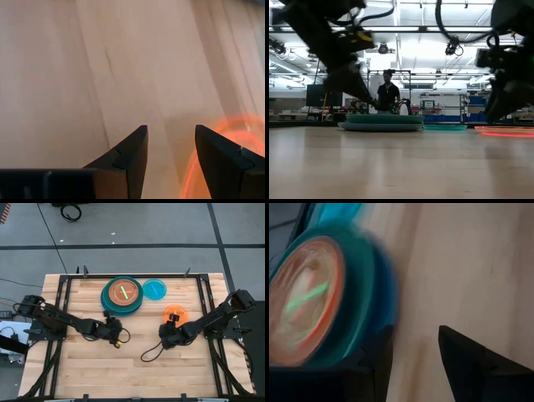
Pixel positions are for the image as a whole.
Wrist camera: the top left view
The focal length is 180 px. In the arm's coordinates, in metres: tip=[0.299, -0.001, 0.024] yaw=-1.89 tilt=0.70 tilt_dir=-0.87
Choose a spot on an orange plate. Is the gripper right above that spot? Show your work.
Orange plate: pixel (249, 139)
Where the gripper would land: (149, 133)
Gap right in the image ≈ 0.119 m
Gap up in the image ≈ -0.003 m
Image right, in the arm's axes = (cos(yaw), sin(yaw)) = (cos(-1.89), sin(-1.89)) = (-0.314, -0.949)
Image up, in the arm's axes = (-sin(yaw), cos(yaw)) = (0.949, -0.314)
Move = gap right * image right + gap up * image up = 0.119 * (-0.314, -0.949) + (-0.003) * (0.949, -0.314) = (-0.040, -0.112) m
Target = tip + move = (0.299, -0.001) + (-0.040, -0.112) = (0.259, -0.113) m
Distance to move = sqrt((-0.040)^2 + (-0.112)^2) = 0.119 m
Lined up (within 0.02 m)? 0.119 >= 0.02, so no
